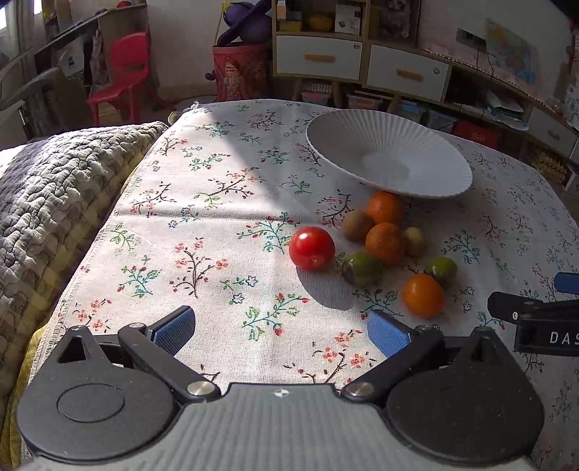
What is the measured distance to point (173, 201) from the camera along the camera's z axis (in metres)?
0.266

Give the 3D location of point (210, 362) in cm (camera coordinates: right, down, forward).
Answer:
(-4.8, 7.7, 16.7)

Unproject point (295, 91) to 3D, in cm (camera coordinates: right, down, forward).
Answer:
(6.1, -71.3, 108.5)

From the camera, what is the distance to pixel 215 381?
0.518ft

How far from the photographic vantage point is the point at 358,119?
34.4 cm

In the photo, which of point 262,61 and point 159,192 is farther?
point 262,61

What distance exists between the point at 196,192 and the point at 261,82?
3.543 ft

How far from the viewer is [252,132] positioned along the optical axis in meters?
0.364

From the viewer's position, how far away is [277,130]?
370 mm

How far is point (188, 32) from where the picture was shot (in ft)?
3.482

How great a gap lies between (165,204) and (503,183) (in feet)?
1.668

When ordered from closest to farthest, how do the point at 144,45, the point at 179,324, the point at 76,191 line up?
the point at 179,324 → the point at 76,191 → the point at 144,45

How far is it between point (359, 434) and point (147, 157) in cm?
37.1

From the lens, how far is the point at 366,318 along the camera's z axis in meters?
0.193

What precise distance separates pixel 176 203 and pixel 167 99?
4.946 ft

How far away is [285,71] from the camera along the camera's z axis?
984 mm

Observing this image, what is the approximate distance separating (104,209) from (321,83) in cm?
110.8

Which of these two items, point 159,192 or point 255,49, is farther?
point 255,49

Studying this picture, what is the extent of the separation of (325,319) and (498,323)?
164mm

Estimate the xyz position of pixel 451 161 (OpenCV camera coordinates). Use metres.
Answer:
(0.219, -0.111, 0.285)

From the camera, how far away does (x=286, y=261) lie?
224 millimetres

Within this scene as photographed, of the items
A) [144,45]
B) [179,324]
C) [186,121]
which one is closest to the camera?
[179,324]

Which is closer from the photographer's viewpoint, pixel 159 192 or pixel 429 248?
pixel 429 248
